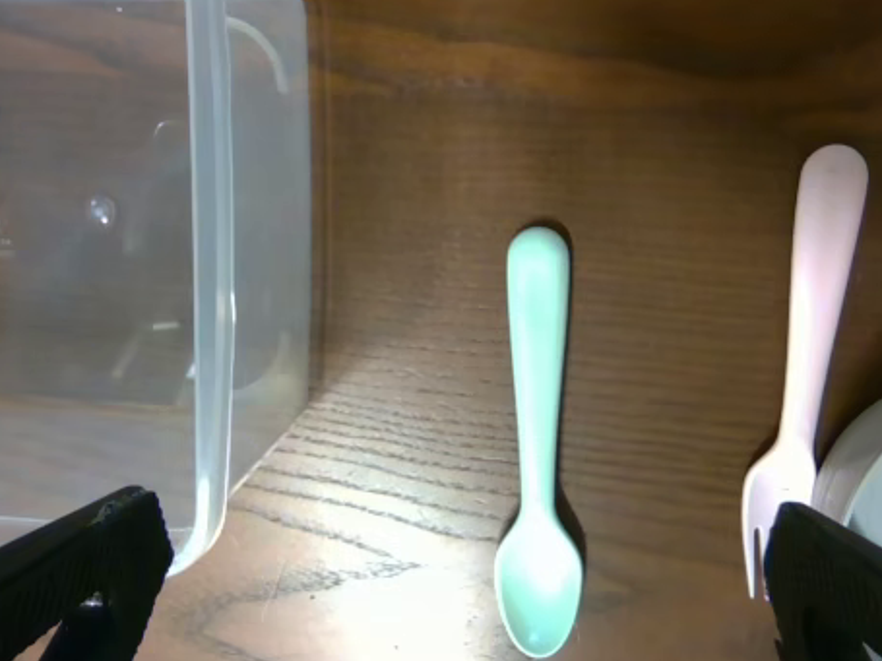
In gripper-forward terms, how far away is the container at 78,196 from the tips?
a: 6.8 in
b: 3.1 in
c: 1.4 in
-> a
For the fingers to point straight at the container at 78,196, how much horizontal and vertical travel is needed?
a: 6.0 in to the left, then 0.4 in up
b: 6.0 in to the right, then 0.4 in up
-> a
